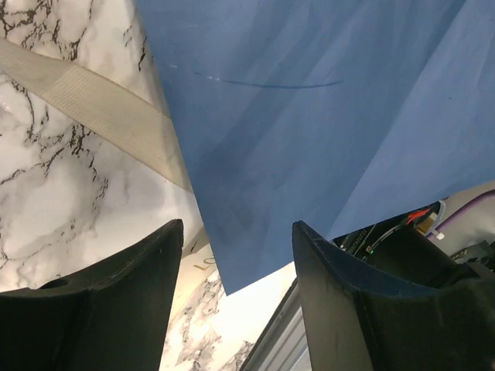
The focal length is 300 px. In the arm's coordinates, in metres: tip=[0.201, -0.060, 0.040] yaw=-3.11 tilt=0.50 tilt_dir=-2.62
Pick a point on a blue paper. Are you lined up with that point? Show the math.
Blue paper: at (337, 115)
Where the gripper would land: (217, 197)
Offset right in the image ≈ 0.076 m
Offset up in the image ≈ 0.034 m
Image right, in the arm's axes = (cos(yaw), sin(yaw)) = (cos(-3.11), sin(-3.11)) = (-1.000, -0.032)
Image up, in the arm's axes = (-sin(yaw), cos(yaw)) = (0.032, -1.000)
Move = offset right × image right + offset up × image up = 0.076 × (-1.000, -0.032) + 0.034 × (0.032, -1.000) = (-0.075, -0.036) m
Goal = tip + move = (0.201, -0.060) + (-0.075, -0.036) = (0.126, -0.096) m
Length of the move = √((-0.075)² + (-0.036)²) = 0.083 m
Lined up (within 0.02 m)? 0.083 ≥ 0.02, so no
